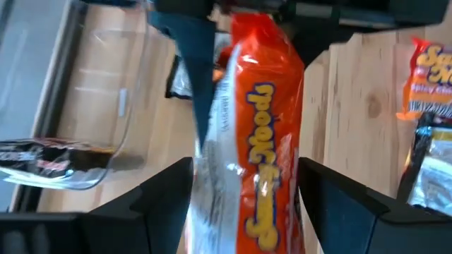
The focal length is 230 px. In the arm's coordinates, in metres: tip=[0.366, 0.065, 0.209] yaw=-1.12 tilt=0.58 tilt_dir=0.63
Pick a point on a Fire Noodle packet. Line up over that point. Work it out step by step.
Fire Noodle packet: pixel (427, 89)
Spot straight below the gripper: (248, 168)
Gap right in the picture: about 0.227 m
Gap up in the picture: about 0.108 m
Picture right, in the arm's axes = (cos(yaw), sin(yaw)) = (cos(-1.12), sin(-1.12)) = (0.436, -0.900)
Picture up, in the arm's axes = (-sin(yaw), cos(yaw)) = (0.900, 0.436)
Move = gap right * picture right + gap up * picture up = 0.227 * (0.436, -0.900) + 0.108 * (0.900, 0.436) = (0.196, -0.157) m
Goal = tip + move = (0.366, 0.065) + (0.196, -0.157) = (0.562, -0.092) m
Distance to move = sqrt(0.196^2 + (-0.157)^2) = 0.251 m
Lined up already (within 0.02 m)? 0.251 >= 0.02, so no
